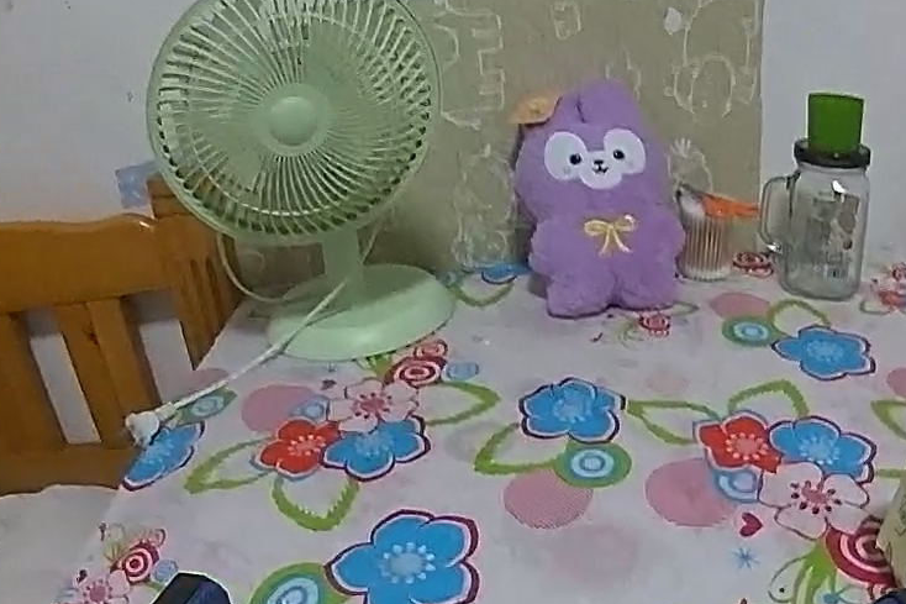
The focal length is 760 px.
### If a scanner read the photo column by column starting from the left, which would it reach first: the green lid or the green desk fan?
The green desk fan.

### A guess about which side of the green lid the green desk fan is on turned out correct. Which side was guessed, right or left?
Left.

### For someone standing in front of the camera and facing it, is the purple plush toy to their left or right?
Left.

